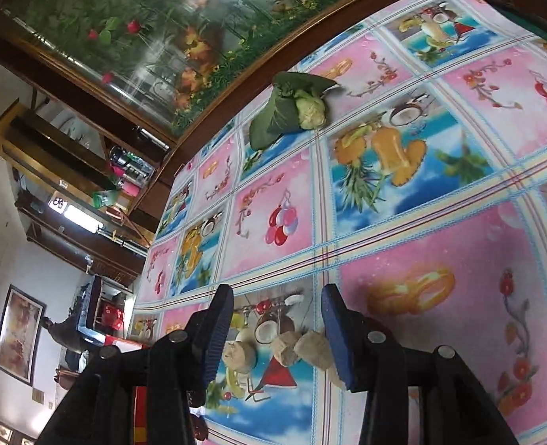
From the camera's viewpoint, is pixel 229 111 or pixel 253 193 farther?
pixel 229 111

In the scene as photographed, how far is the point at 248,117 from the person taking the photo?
0.399 meters

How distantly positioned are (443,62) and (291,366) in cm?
31.7

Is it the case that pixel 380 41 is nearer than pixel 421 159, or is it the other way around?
pixel 421 159

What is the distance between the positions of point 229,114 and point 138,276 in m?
3.409

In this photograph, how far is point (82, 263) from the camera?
366.7cm

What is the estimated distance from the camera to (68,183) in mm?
1546

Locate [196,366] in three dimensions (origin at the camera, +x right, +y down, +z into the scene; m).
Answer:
(-0.026, 0.048, 0.069)

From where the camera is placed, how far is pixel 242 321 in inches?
7.95

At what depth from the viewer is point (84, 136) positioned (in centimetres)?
271.1

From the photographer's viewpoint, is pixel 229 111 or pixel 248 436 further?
pixel 229 111

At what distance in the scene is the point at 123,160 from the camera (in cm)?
157.9

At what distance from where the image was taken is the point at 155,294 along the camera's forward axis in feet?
1.285

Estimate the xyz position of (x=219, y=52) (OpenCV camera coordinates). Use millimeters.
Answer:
(-264, -837, 965)

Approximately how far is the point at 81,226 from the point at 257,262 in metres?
4.021

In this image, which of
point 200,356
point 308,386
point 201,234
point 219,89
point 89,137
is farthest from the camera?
point 89,137

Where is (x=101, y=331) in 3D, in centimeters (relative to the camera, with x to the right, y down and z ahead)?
(-261.6, 162.4, 273.4)

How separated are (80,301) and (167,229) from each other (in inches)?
167.26

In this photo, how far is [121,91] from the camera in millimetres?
1098

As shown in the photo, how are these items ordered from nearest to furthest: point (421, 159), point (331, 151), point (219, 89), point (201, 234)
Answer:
point (421, 159), point (331, 151), point (201, 234), point (219, 89)

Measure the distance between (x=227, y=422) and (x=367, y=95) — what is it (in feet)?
1.159

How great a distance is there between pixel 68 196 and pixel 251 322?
2.465 metres

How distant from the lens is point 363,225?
0.535 feet
